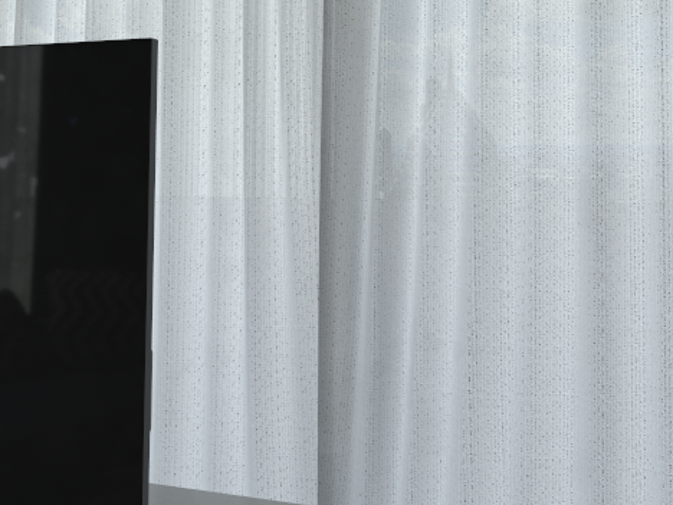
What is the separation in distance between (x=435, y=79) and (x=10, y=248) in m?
1.39

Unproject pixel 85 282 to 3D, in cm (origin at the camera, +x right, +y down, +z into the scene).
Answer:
(-36, 4, 182)

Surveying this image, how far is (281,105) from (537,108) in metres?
0.67

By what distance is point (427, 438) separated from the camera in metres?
3.04

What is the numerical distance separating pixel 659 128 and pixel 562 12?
350 millimetres

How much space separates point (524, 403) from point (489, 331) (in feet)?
0.57

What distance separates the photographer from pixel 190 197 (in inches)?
130

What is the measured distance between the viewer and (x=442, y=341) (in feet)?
9.99

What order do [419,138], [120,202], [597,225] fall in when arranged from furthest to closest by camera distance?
[419,138] → [597,225] → [120,202]

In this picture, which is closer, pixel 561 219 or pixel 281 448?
pixel 561 219

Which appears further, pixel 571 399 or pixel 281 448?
pixel 281 448

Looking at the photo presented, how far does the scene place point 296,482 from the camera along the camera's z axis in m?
3.21

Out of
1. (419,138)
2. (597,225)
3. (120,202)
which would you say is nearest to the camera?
(120,202)

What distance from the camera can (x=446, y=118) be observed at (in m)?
3.02

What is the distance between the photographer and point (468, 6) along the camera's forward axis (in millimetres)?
3011

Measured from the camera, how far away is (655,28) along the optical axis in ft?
9.20

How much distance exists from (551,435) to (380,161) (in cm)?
72

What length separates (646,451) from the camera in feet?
9.44

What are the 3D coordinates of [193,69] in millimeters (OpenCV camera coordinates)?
(-374, -478, 3299)

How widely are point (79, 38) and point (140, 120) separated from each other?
1.78m

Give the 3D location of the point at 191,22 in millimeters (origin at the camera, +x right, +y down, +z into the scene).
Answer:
(-378, -604, 3291)

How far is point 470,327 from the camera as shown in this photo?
2953mm

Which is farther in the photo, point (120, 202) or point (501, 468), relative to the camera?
point (501, 468)
